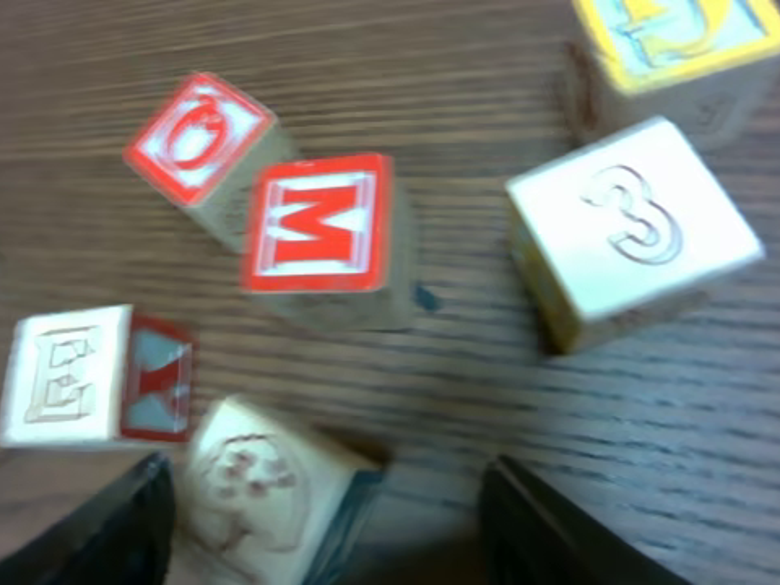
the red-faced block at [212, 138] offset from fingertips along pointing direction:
5.7 centimetres
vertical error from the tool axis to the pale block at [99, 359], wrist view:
up by 1.0 centimetres
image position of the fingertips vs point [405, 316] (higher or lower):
lower
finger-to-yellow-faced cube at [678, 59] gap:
10.1 centimetres
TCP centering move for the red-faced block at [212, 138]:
left by 2.7 centimetres, then up by 5.2 centimetres
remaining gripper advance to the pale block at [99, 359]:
2.6 centimetres
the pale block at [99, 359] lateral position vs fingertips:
left by 4.9 centimetres
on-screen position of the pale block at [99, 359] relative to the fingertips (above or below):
above
